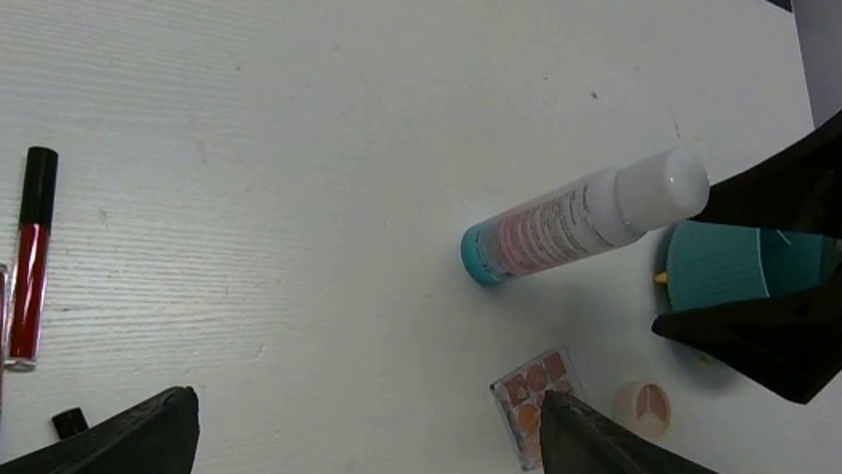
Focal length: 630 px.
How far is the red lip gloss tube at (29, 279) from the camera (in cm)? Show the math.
Real size ~ 10.5 cm
Opposite edges: (20, 369), (43, 147)
Size in the image = sqrt((43 - 20)**2 + (369 - 147)**2) = 223 px
Depth = focal length * real size / size in the image = 630 * 10.5 / 223 = 29.7 cm
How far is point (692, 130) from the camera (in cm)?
59.8
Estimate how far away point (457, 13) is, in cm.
45.9
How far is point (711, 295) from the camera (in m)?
0.484
